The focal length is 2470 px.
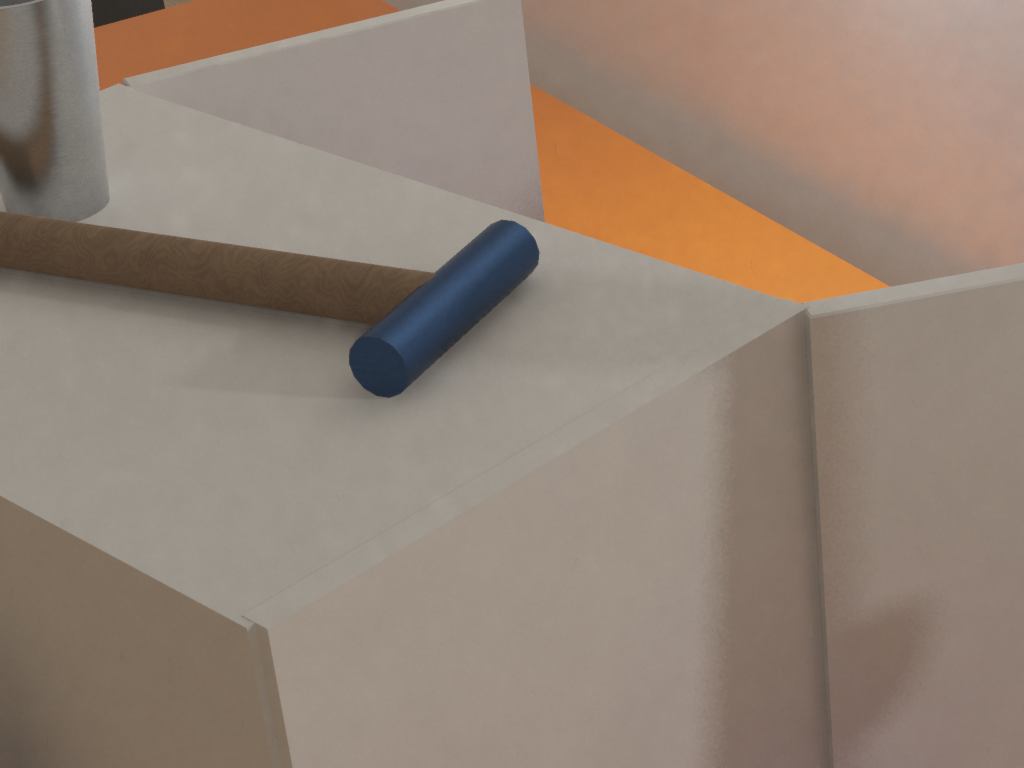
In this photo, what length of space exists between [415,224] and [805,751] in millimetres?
290

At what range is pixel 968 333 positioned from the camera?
3.296ft

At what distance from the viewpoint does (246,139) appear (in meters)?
1.217

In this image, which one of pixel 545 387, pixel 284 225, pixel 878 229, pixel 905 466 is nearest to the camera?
pixel 545 387

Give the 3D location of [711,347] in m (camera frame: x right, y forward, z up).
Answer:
(0.079, 0.972, 0.014)

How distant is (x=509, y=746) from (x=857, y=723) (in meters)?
0.213

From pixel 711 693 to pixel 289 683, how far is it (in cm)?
23.9

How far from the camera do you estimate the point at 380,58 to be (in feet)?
4.436

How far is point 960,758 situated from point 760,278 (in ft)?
2.017

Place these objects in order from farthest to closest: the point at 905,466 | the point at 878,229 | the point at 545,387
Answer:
1. the point at 878,229
2. the point at 905,466
3. the point at 545,387

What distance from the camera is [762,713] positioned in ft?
3.447

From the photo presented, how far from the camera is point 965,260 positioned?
1.640 metres

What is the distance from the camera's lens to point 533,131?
1.408 meters

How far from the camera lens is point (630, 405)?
937mm

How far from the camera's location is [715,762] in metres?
1.036

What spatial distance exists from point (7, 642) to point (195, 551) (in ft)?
0.460

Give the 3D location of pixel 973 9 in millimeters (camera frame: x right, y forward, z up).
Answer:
(289, 1545, 234)

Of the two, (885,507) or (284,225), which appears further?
(284,225)

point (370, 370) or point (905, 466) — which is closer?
point (370, 370)

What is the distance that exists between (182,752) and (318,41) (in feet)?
1.756

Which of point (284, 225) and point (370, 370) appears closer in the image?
point (370, 370)

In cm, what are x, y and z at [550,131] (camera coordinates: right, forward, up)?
(3.0, 193.6, 19.8)

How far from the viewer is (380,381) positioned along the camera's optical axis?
0.962m
